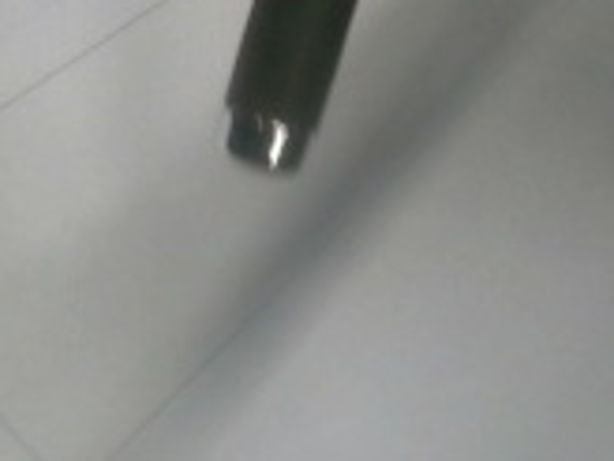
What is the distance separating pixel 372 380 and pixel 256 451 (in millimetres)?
37

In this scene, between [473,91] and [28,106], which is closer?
[28,106]

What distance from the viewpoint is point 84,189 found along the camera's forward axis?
21.9 centimetres

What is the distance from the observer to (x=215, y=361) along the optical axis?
0.208 metres

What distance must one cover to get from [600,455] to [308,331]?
8.5 centimetres

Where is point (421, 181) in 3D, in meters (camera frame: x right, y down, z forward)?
(0.034, -0.015, 0.252)

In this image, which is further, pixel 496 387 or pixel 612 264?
pixel 612 264

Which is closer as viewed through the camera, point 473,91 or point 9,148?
point 9,148

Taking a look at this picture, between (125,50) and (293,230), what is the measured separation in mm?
76

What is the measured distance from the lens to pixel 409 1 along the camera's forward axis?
0.937 ft

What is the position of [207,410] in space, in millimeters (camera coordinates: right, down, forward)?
(-25, 45, 202)

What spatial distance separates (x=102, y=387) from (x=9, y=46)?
0.352ft

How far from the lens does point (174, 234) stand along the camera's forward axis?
22.1cm

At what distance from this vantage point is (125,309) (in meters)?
0.207

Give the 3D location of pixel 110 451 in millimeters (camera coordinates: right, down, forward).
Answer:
(-47, 53, 190)

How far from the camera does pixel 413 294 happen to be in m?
0.233

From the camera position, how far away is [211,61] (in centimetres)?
25.1

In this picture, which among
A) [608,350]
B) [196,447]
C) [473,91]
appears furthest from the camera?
[473,91]

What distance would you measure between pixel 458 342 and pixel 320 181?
0.197 ft

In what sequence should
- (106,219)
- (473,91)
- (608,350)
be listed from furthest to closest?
(473,91) → (608,350) → (106,219)

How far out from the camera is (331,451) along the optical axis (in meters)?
0.206

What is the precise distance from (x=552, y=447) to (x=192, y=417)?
96 mm

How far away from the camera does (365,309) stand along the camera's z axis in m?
0.227
